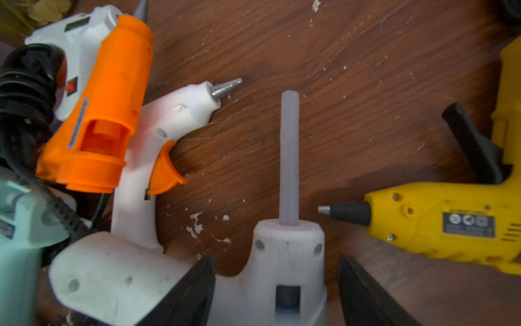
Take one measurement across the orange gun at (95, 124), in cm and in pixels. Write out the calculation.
Physical size ≈ 10.8 cm
Opposite edges: (72, 189), (134, 17)
Size in the image = sqrt((134 - 72)^2 + (189 - 17)^2) = 183 px
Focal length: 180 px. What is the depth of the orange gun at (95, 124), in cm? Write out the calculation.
Depth = focal length * physical size / size in the image = 180 * 10.8 / 183 = 10.6 cm
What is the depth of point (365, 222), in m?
0.103
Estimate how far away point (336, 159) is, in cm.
12.7
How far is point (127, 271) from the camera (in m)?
0.098
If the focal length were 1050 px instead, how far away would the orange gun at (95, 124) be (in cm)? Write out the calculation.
Depth = focal length * physical size / size in the image = 1050 * 10.8 / 183 = 62.0 cm
